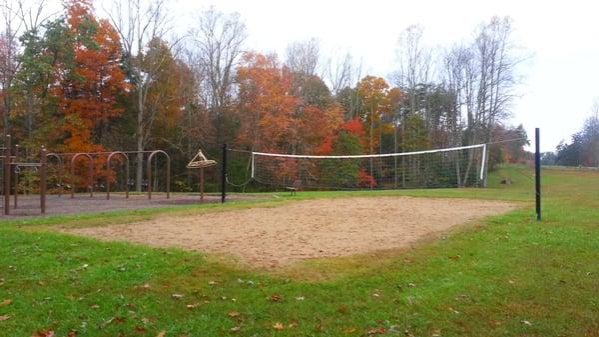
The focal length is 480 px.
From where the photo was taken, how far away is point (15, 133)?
27.0 meters

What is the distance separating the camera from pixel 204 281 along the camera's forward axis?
5098 millimetres

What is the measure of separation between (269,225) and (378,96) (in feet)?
126

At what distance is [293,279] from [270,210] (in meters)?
6.47

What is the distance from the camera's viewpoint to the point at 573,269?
5.66 metres

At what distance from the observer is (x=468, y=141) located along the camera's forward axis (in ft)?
137

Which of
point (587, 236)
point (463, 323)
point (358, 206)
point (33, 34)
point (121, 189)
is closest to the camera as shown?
point (463, 323)

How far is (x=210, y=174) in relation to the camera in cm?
3369

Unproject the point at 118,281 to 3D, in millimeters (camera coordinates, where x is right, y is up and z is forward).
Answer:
(-1901, -1184, 5074)

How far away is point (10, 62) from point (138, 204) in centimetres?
1930

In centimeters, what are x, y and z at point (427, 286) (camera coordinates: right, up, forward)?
(132, -121, 496)

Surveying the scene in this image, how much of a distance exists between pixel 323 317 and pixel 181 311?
1260mm

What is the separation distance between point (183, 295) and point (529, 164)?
32.1 metres

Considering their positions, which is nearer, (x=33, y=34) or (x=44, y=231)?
(x=44, y=231)

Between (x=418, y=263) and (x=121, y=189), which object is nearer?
(x=418, y=263)

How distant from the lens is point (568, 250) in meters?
6.62

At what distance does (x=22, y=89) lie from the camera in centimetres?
2531

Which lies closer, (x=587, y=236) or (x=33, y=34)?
(x=587, y=236)

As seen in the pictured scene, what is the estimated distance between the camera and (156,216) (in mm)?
10305

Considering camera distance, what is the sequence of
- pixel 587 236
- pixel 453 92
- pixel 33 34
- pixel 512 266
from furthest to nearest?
1. pixel 453 92
2. pixel 33 34
3. pixel 587 236
4. pixel 512 266

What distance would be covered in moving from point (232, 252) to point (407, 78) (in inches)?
1631

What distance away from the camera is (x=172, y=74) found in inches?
1329

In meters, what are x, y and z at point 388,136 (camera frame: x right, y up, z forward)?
(8.41, 3.01, 45.50)
